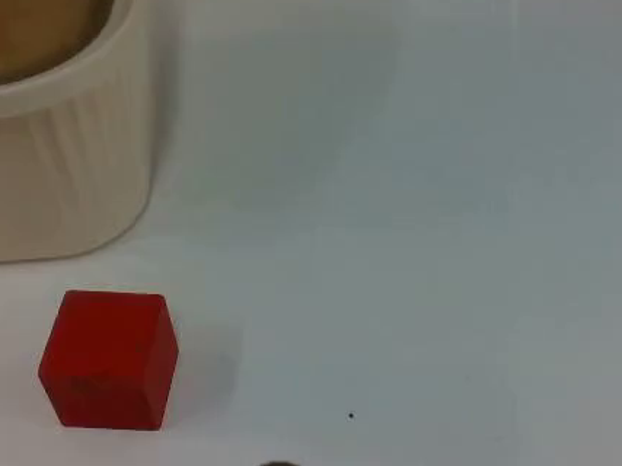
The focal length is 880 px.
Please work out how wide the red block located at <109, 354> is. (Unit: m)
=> About 0.067 meters, judging by the image.
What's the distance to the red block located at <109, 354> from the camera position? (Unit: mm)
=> About 408 millimeters from the camera.
